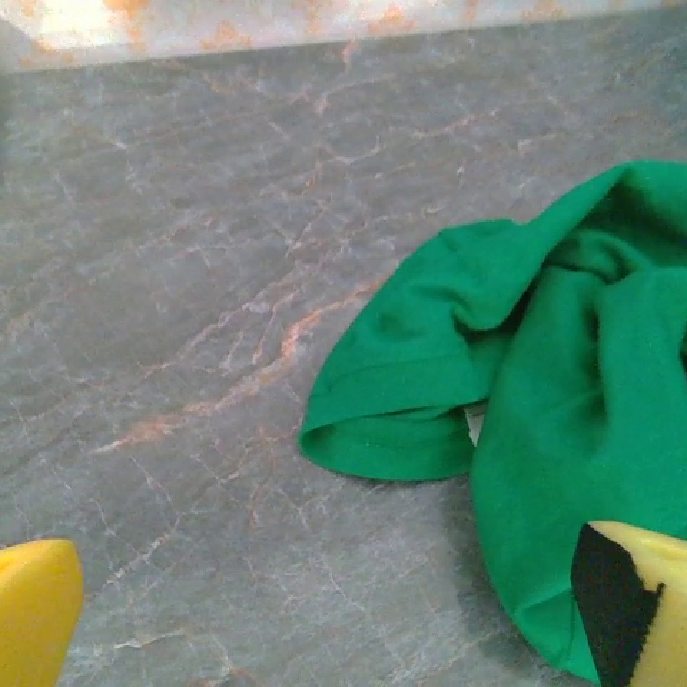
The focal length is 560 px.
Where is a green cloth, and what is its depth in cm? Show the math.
Position in the image: (613, 322)
Endpoints: (541, 215), (541, 650)
Apparent size = 650 - 215 = 435 px
True size ≈ 16.0 cm
Depth = focal length * true size / apparent size = 560 * 16.0 / 435 = 20.6 cm
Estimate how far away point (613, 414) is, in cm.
17.6
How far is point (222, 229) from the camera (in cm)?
31.7
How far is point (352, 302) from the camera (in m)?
0.29
